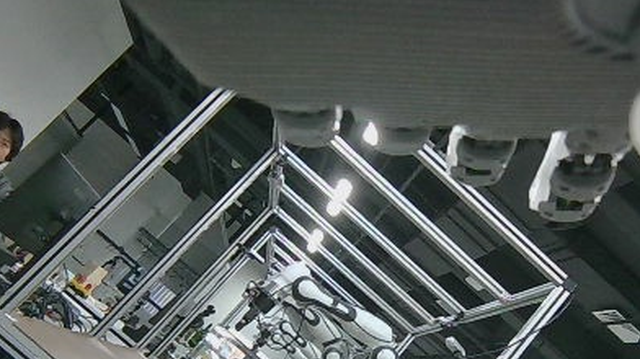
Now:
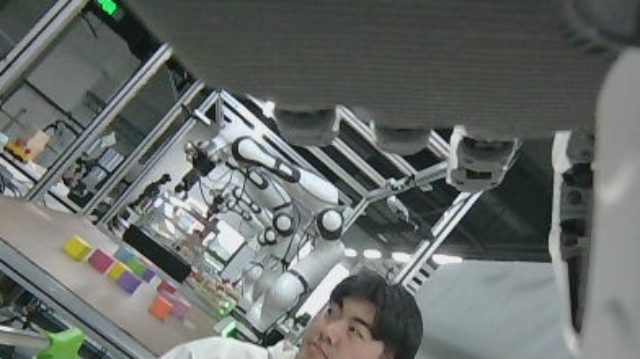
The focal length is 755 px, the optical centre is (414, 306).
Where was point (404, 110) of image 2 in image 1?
on the gripper
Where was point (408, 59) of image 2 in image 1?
on the gripper
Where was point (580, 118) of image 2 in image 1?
on the gripper
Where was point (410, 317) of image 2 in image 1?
out of view
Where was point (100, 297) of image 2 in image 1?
out of view
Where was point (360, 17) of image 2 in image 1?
on the gripper
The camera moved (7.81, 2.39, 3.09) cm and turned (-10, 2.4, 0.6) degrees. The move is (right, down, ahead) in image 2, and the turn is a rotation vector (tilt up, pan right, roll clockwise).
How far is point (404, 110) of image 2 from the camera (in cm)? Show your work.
Same point in image 1: it moves with the camera, so can't triangulate
Estimated depth: about 11.0 cm
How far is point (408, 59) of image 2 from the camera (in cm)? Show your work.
Same point in image 1: it moves with the camera, so can't triangulate
Estimated depth: about 9.6 cm
